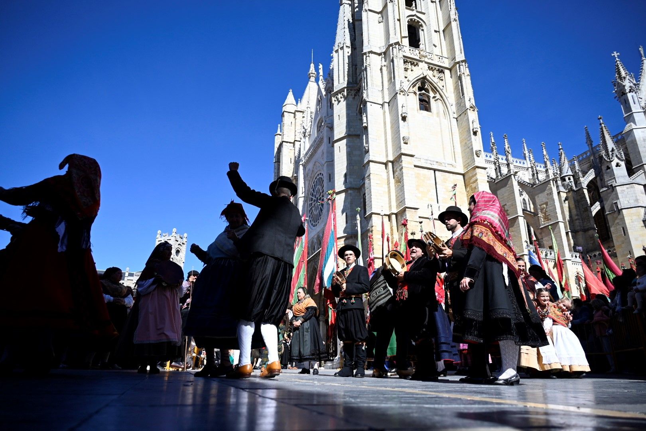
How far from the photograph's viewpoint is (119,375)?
4.18 m

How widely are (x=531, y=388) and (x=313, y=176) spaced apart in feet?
76.6

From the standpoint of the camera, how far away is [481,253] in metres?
3.81

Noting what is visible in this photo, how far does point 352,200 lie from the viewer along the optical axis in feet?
65.8

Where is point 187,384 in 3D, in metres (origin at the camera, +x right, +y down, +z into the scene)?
(-0.88, 1.09, 2.67)

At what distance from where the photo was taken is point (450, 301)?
14.2 feet

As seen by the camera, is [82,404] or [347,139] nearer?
[82,404]

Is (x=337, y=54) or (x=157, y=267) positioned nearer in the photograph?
(x=157, y=267)

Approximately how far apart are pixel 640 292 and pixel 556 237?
2071 centimetres

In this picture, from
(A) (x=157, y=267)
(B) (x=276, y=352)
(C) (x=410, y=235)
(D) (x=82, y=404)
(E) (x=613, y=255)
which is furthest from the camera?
(E) (x=613, y=255)

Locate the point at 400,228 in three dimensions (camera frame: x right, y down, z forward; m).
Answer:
(3.24, 0.52, 17.19)

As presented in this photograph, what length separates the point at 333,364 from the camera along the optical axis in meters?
15.4

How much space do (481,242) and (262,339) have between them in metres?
2.24

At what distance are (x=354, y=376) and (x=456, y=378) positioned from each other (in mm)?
1334

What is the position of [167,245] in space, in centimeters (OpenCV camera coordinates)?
(-211, 41, 557)

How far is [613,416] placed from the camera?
1252mm

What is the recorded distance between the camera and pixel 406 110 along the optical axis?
18594mm

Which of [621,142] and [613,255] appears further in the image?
[621,142]

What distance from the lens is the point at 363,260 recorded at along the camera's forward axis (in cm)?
1794

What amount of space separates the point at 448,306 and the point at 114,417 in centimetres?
500

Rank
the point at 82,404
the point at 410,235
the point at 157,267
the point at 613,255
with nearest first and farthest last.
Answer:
the point at 82,404
the point at 157,267
the point at 410,235
the point at 613,255

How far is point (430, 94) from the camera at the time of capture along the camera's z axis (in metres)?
21.0

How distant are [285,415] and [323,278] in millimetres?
13625
